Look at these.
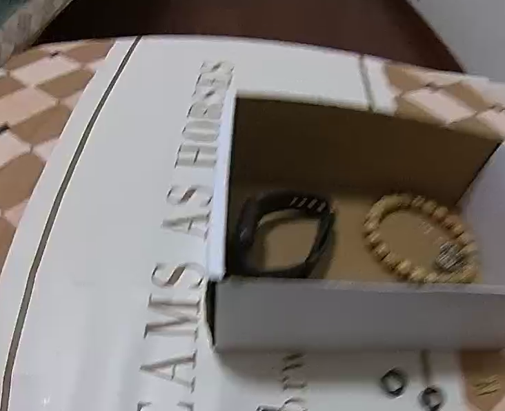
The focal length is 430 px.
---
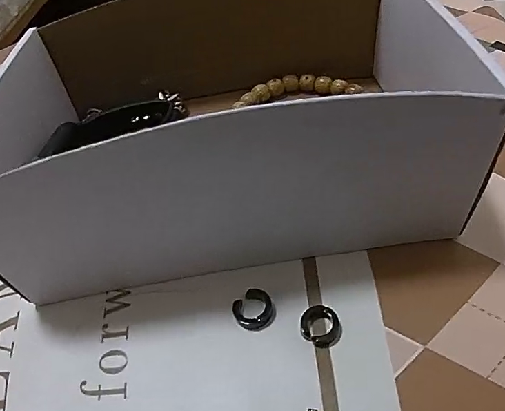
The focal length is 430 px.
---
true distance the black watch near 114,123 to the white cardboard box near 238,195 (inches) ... 4.3
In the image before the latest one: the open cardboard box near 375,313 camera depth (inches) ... 6.7
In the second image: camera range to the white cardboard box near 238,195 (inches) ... 5.0
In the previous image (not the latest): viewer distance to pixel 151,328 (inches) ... 8.2
